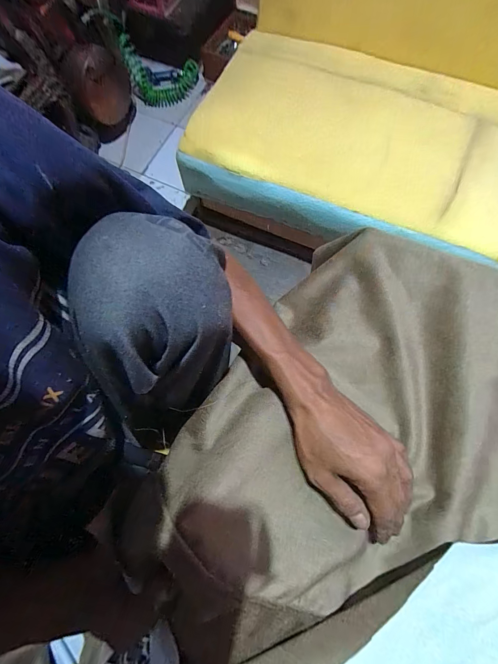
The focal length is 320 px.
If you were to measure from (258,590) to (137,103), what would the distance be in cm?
166.6

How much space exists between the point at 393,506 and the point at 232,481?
0.155m

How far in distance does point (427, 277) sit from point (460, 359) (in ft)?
0.354

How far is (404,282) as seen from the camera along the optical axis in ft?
1.351

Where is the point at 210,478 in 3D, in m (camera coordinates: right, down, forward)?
(-0.030, 0.114, 0.250)

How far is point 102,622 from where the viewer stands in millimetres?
301

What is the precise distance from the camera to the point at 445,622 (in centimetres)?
28.9

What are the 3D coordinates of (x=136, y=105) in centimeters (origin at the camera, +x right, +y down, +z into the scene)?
(-47.2, -94.6, 135.8)

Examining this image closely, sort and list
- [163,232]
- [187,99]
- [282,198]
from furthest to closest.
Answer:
[187,99] > [282,198] > [163,232]

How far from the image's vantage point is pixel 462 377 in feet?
1.222

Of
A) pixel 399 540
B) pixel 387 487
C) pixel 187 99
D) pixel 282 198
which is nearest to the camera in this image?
pixel 387 487

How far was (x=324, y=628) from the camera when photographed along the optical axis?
24.5 centimetres

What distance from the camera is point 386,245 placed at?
42.6 centimetres

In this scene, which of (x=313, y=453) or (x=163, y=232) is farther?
(x=313, y=453)

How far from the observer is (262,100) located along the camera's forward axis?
1.152 meters

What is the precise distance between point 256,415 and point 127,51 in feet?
5.001

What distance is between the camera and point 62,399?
0.843ft

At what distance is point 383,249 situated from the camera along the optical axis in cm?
42.4

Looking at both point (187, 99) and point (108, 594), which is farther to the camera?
point (187, 99)

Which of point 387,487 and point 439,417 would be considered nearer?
point 387,487

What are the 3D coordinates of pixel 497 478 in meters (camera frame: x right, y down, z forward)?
(0.271, 0.159, 0.353)

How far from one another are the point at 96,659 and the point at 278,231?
1.139 metres

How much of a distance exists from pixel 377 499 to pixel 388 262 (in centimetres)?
28.1
